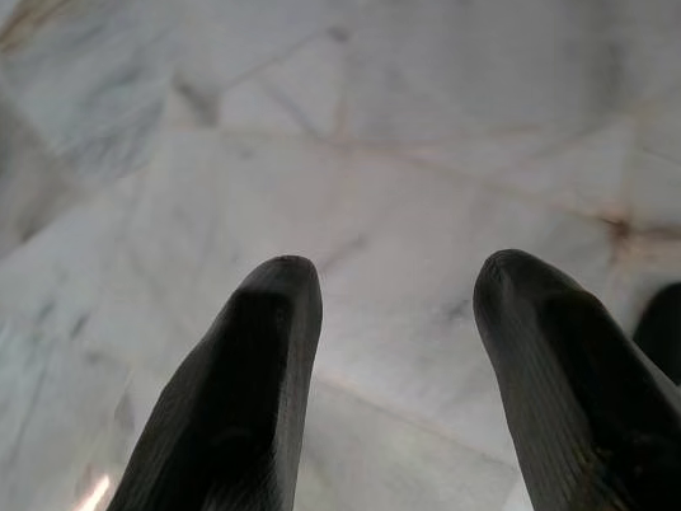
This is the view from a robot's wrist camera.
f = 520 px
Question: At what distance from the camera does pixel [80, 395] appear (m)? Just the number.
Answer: 0.893

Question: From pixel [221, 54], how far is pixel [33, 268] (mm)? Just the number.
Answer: 511

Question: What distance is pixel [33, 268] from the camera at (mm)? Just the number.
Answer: 944

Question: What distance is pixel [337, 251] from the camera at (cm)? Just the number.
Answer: 74.2

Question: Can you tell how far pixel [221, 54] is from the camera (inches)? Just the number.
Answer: 34.0

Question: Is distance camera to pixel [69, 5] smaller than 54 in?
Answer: Yes

